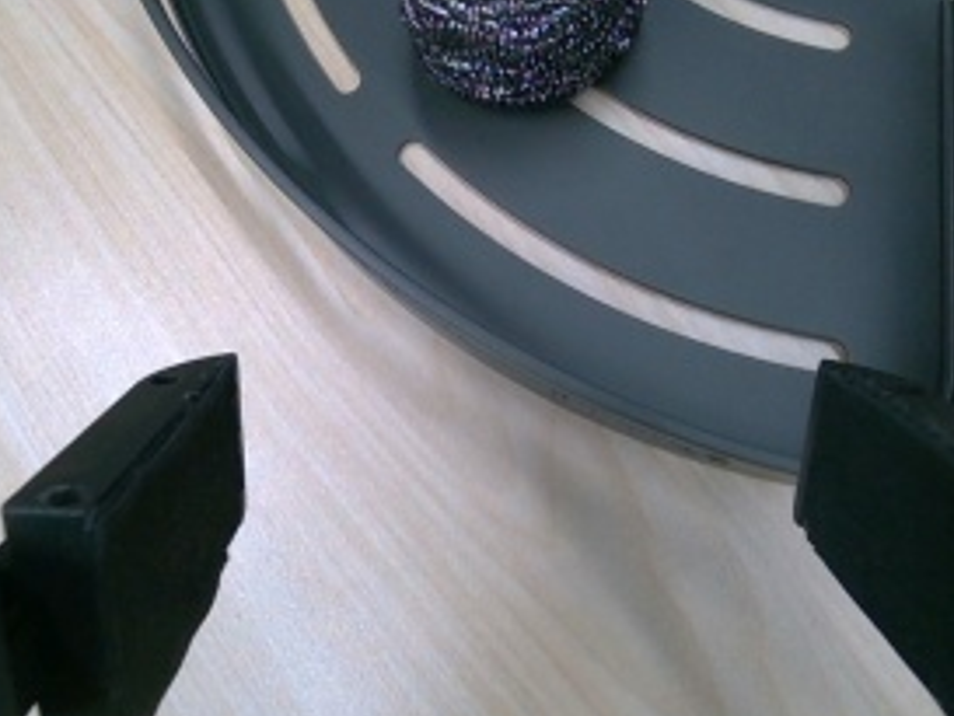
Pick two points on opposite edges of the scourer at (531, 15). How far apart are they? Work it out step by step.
Real size ≈ 5.4 cm
Opposite edges: (403, 15), (641, 15)
Size in pixels = 641 − 403 = 238 px
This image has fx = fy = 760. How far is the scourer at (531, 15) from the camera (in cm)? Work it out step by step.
Depth = focal length × real size / size in pixels = 760 × 5.4 / 238 = 17.2 cm
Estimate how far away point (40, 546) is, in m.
0.063
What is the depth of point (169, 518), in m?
0.075
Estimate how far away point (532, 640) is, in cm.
17.3
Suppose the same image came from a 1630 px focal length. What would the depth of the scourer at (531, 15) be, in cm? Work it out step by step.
Depth = focal length × real size / size in pixels = 1630 × 5.4 / 238 = 37.0 cm
